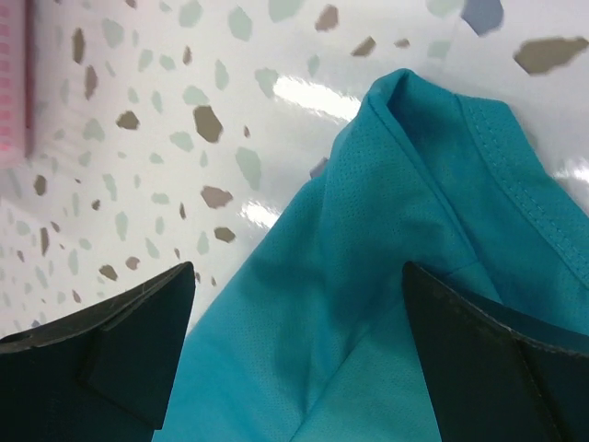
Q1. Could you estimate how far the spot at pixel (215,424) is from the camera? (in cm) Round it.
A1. approximately 19 cm

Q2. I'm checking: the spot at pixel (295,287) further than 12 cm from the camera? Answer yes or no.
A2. yes

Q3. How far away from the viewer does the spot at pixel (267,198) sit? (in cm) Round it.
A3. approximately 18 cm

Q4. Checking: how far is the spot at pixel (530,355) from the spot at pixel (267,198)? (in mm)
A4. approximately 130 mm

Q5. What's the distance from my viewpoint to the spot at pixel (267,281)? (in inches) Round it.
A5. approximately 6 in

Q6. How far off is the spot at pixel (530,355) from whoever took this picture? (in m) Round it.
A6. approximately 0.07 m

